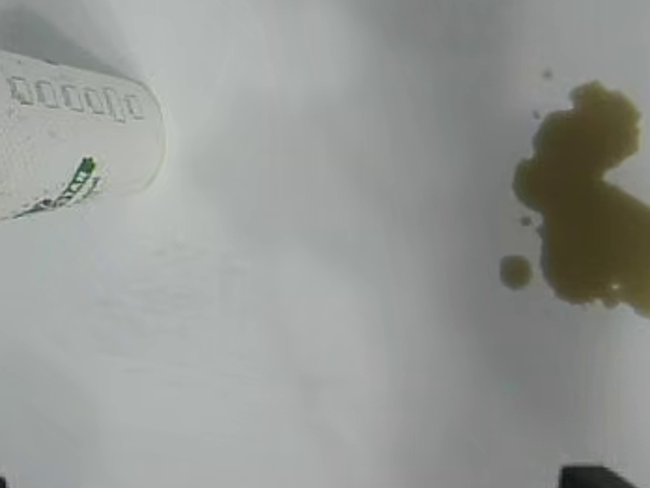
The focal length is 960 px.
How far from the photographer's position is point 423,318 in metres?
0.352

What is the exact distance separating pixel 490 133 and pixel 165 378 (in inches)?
7.37

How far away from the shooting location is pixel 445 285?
0.346 meters

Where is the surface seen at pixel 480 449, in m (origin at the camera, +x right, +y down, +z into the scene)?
(0.055, 0.073, 0.341)

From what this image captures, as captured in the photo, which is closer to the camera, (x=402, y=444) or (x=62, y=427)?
(x=402, y=444)

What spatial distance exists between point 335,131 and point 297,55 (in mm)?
34

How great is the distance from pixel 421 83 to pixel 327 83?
1.56 inches

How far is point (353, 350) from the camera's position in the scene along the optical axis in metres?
0.370

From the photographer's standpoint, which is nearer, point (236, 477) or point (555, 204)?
point (555, 204)

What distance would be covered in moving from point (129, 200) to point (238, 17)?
0.323 ft

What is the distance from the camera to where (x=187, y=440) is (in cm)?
42.2

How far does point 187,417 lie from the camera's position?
0.421m

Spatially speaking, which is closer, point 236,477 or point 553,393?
point 553,393

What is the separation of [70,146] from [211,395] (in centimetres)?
12.6

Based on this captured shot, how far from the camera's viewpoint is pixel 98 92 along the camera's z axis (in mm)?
378

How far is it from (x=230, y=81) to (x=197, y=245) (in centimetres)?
7.1

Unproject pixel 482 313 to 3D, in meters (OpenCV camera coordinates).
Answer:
(0.055, 0.024, 0.338)

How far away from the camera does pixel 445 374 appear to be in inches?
13.70

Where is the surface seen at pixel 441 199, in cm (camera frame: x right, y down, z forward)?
(4.1, -1.6, 34.5)

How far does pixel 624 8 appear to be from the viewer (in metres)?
0.306

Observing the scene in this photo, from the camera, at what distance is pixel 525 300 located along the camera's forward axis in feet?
1.079
